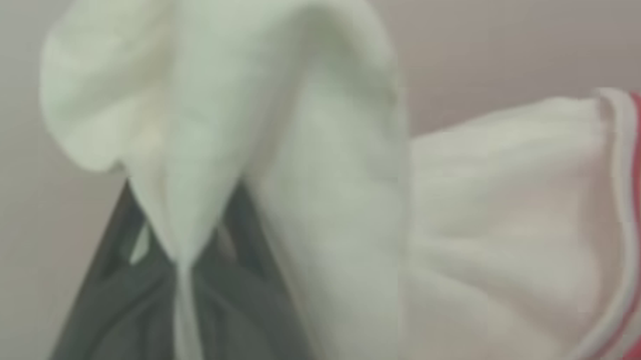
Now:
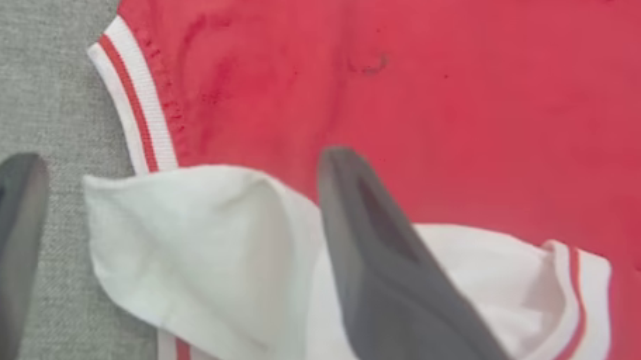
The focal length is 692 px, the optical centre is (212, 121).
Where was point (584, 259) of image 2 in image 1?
moved
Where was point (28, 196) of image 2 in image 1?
moved
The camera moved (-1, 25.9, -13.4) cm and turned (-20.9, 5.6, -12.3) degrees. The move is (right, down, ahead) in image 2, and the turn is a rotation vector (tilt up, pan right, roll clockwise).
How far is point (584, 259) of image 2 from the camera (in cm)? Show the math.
Match in image 1: it moved, so can't triangulate
Estimated depth ≈ 19.7 cm
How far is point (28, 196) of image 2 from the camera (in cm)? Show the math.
Match in image 1: it moved, so can't triangulate
Estimated depth ≈ 9.4 cm
